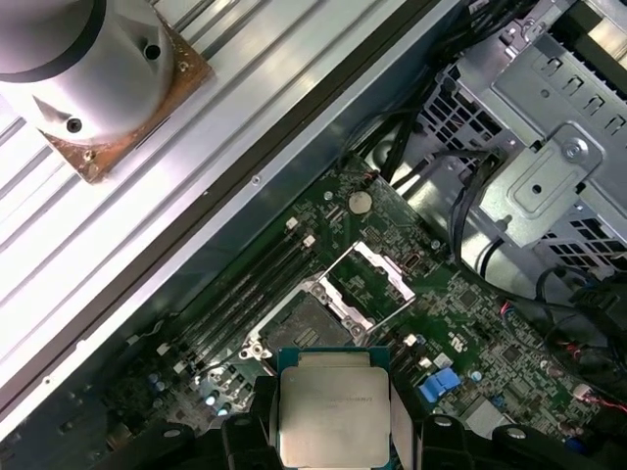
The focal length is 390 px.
[request] How far is the metal drive cage @ <549, 166> from where the picture was taken?
[reply] 25.4 cm.
[request] Figure out whether the cpu cover @ <377, 284> or the held cpu @ <334, 410> is nearer the camera.
[reply] The held cpu.
[request] What's the distance to point <156, 109> from the camera position?
[reply] 35.3 cm.
[request] Depth ordering question: point <576, 94> in front of point <202, 229> relative to the camera? Reply YES or NO.
[reply] NO.
